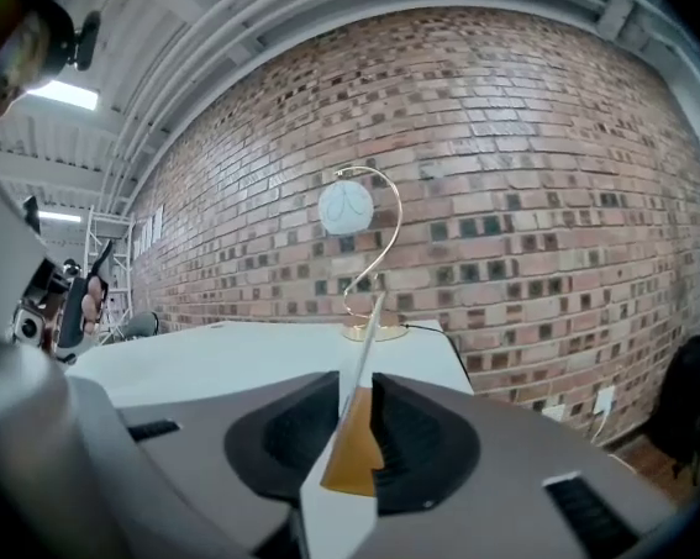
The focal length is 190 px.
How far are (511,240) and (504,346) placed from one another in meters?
0.288

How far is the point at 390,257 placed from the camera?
0.508m

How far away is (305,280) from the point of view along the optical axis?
604 mm

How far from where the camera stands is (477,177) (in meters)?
0.416

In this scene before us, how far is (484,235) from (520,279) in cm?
15.5

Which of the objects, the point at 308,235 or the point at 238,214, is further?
the point at 238,214

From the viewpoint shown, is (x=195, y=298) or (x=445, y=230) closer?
(x=445, y=230)

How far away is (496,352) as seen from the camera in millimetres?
409

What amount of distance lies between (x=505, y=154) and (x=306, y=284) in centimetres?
73.9

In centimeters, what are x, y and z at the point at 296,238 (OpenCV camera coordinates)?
(-18.1, -13.8, 61.4)

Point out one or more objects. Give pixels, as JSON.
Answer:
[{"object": "card stand", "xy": [333, 525]}]

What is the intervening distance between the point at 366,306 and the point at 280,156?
0.668m

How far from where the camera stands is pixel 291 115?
628 millimetres

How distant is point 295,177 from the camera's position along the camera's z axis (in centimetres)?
61.5

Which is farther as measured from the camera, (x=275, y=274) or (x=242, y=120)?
(x=242, y=120)

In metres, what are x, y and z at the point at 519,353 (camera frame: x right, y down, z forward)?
(0.465, 0.207, 0.385)

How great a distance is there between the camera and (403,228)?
0.494 meters

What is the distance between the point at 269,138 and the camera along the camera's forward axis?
2.189 feet
